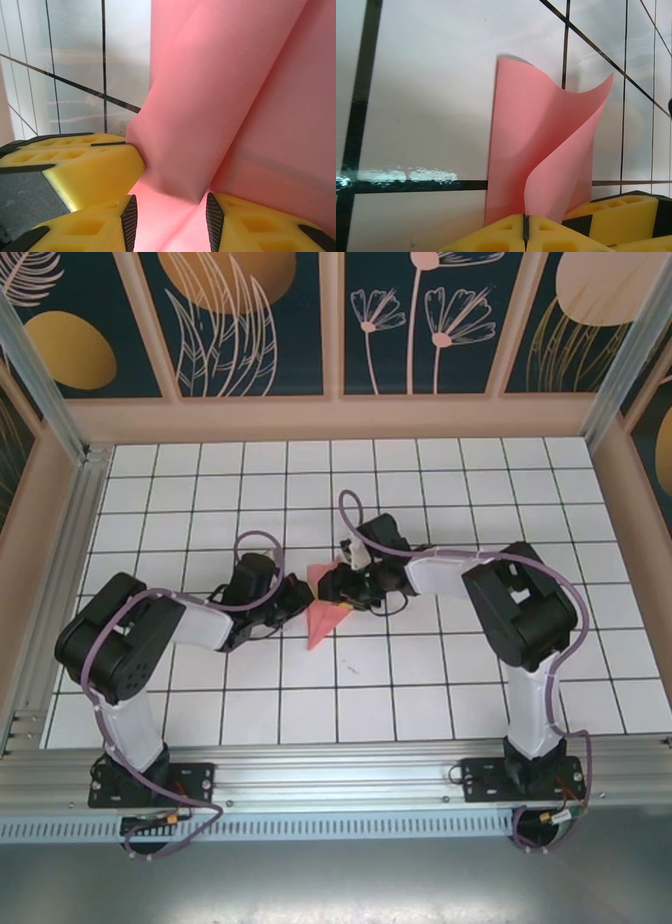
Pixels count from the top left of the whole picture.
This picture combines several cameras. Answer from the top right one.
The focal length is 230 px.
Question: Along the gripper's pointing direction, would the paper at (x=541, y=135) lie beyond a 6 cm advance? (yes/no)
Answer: no

